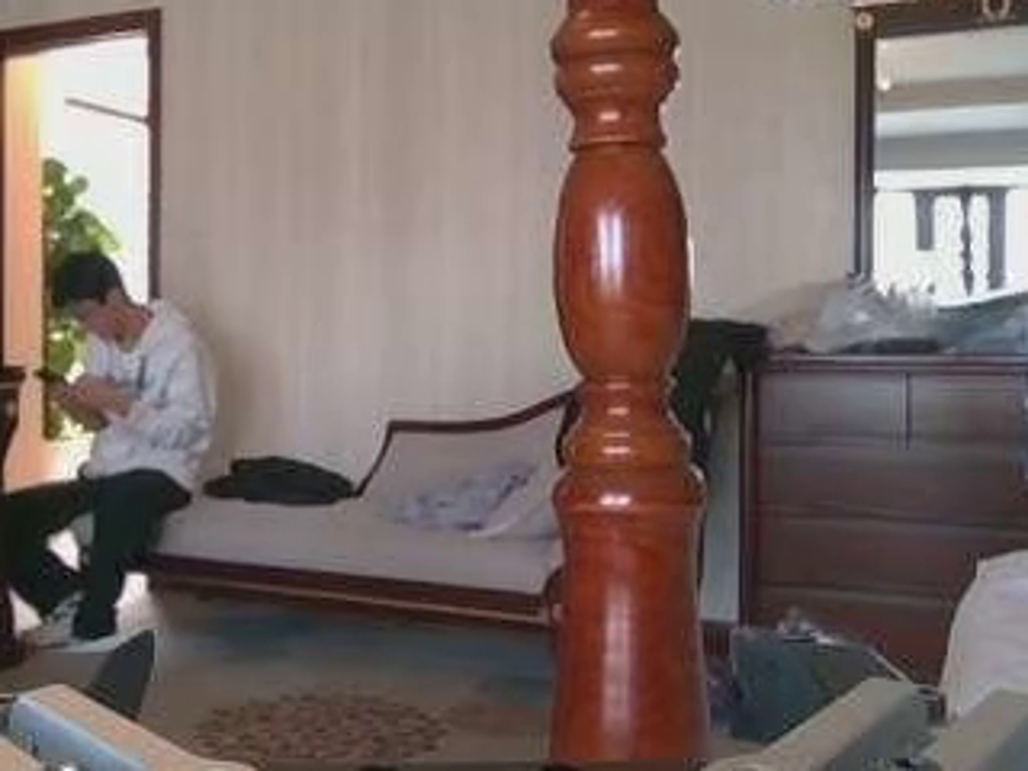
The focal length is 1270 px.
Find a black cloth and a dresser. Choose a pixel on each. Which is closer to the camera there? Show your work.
Black cloth: pixel (126, 505), depth: about 362.8 cm
Dresser: pixel (891, 483), depth: about 305.6 cm
Comparison: 305.6 < 362.8
Answer: dresser
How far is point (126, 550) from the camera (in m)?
3.62
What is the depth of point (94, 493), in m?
3.63
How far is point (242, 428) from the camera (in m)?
4.45
